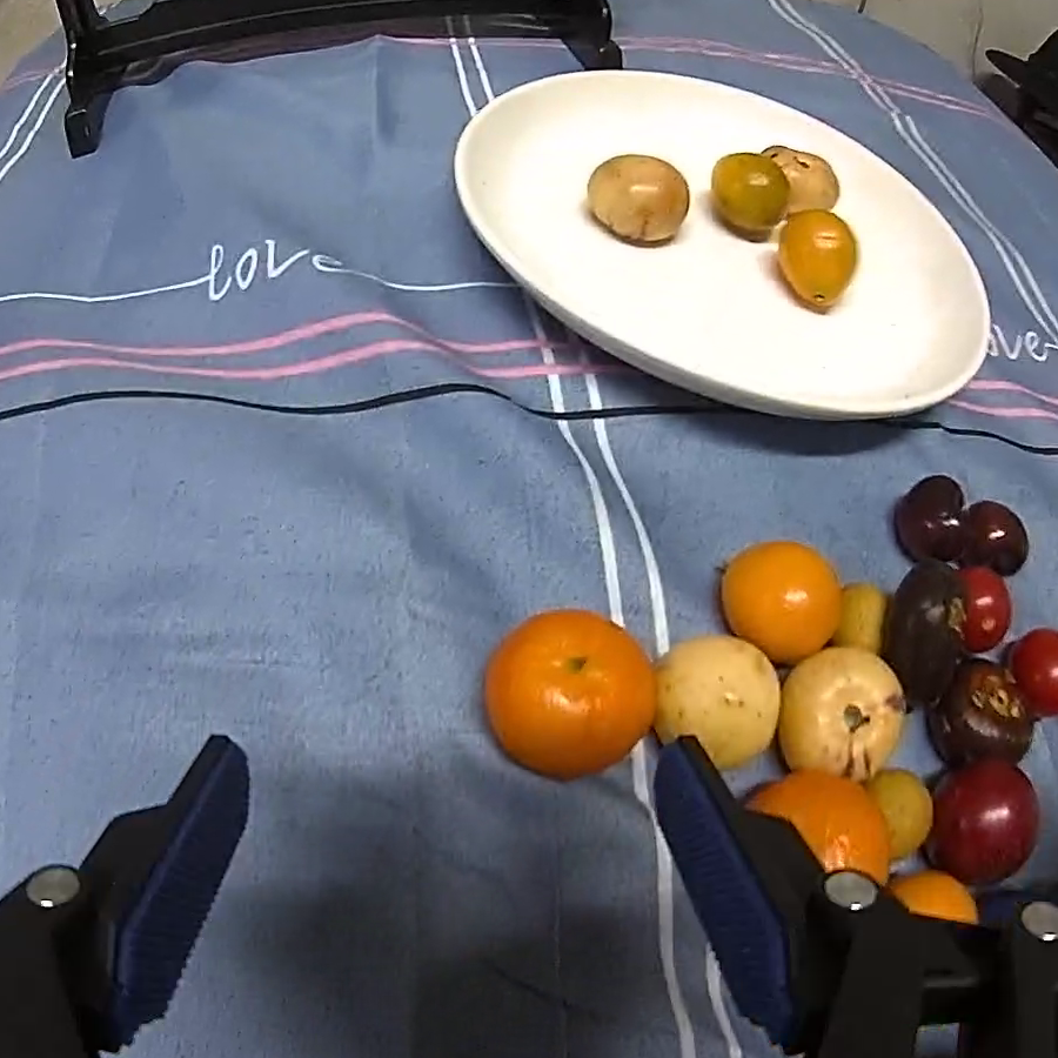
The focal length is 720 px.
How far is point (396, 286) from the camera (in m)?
0.281
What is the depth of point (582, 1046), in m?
0.153
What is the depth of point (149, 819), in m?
0.087
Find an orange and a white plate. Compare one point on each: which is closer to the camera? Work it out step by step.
Orange: at (569, 689), depth ≈ 17.1 cm
White plate: at (700, 312), depth ≈ 27.1 cm
Compare the depths: 17.1 < 27.1
Answer: orange
